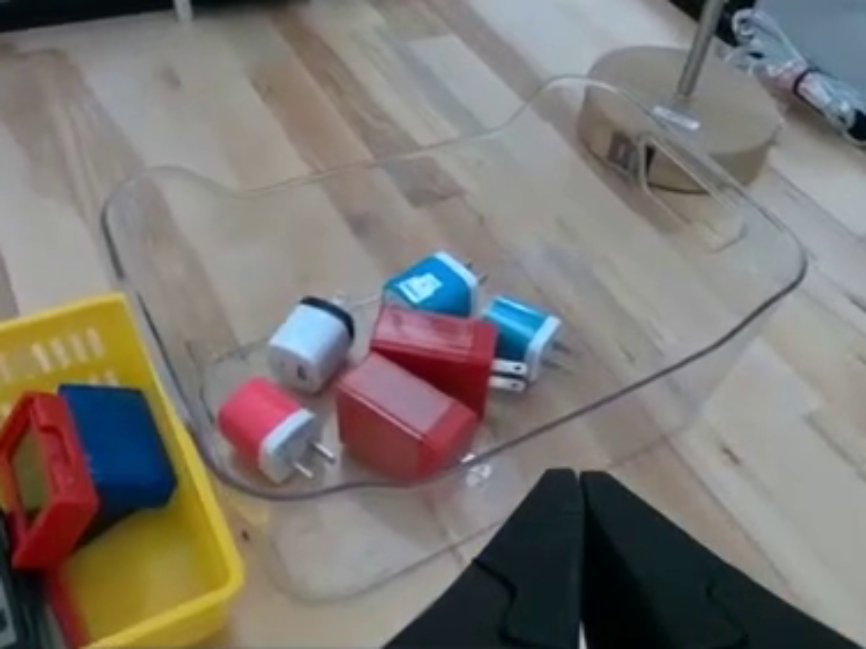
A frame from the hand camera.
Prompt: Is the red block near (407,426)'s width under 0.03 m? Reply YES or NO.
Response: NO

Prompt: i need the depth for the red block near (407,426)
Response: approx. 0.306 m

